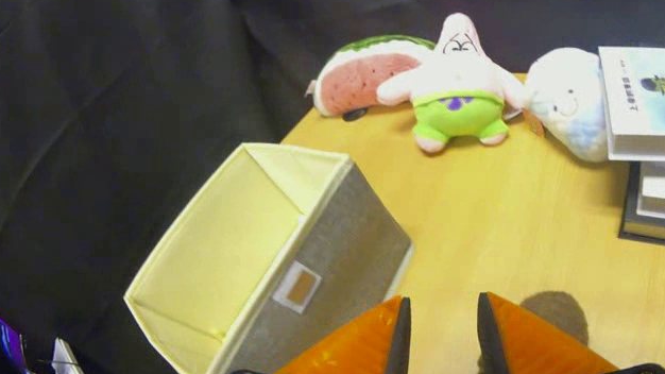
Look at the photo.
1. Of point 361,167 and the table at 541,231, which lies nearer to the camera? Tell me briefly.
the table at 541,231
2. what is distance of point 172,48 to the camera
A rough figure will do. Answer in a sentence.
That's 86 centimeters.
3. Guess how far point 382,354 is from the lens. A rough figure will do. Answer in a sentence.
Point 382,354 sits about 10 centimeters away.
